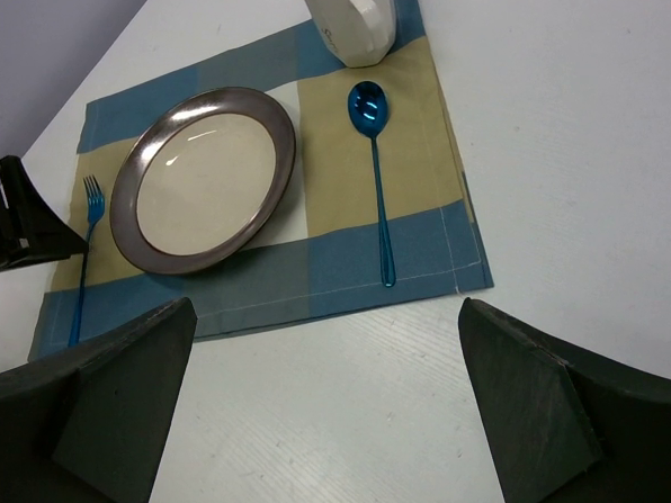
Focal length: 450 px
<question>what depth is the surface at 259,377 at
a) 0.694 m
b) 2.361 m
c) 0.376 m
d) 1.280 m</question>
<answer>c</answer>
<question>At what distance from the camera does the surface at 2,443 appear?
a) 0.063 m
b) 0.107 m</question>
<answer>a</answer>
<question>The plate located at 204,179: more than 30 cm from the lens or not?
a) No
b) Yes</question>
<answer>b</answer>
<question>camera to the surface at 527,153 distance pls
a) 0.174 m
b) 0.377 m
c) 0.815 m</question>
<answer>b</answer>
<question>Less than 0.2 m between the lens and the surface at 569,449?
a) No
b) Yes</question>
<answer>b</answer>
